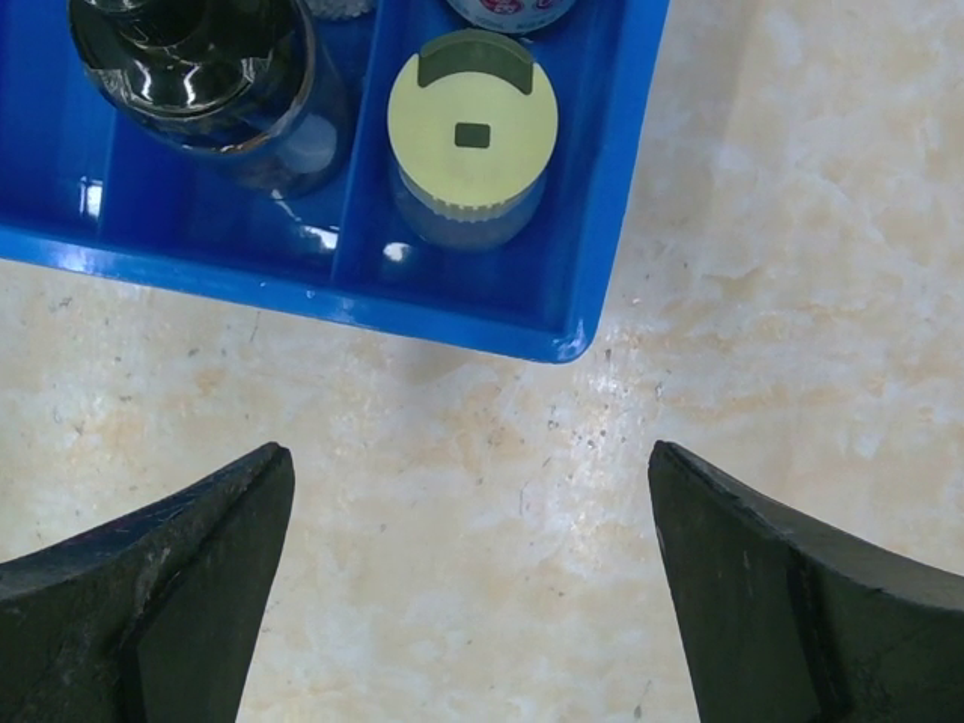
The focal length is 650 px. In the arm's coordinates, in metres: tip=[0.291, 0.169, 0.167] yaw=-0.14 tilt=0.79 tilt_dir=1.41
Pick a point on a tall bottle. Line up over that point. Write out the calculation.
Tall bottle: pixel (210, 68)
Spot straight below the gripper: (470, 385)
Gap right in the picture ≈ -0.068 m
Gap up in the picture ≈ 0.095 m
Picture right, in the arm's axes = (cos(yaw), sin(yaw)) = (cos(-0.14), sin(-0.14)) = (0.990, -0.140)
Picture up, in the arm's axes = (-sin(yaw), cos(yaw)) = (0.140, 0.990)
Move = gap right × picture right + gap up × picture up = -0.068 × (0.990, -0.140) + 0.095 × (0.140, 0.990) = (-0.054, 0.104) m
Goal = tip + move = (0.291, 0.169) + (-0.054, 0.104) = (0.237, 0.273) m
Length of the move = √((-0.054)² + 0.104²) = 0.117 m
Lined up before moving (within 0.02 m)? 0.117 ≥ 0.02, so no
